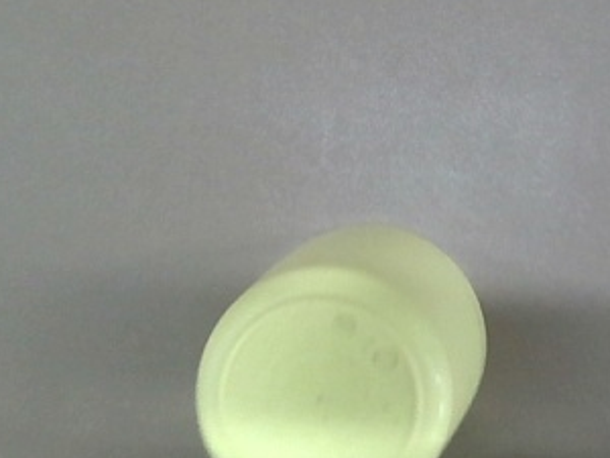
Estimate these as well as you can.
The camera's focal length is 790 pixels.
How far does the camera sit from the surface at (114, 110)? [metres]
About 0.267 m

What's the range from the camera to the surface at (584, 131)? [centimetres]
About 23.6 cm

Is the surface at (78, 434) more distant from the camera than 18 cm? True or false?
True

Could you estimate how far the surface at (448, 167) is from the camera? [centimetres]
About 24.5 cm

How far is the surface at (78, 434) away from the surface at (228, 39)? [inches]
About 5.3 in

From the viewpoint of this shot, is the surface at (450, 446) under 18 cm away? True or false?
False

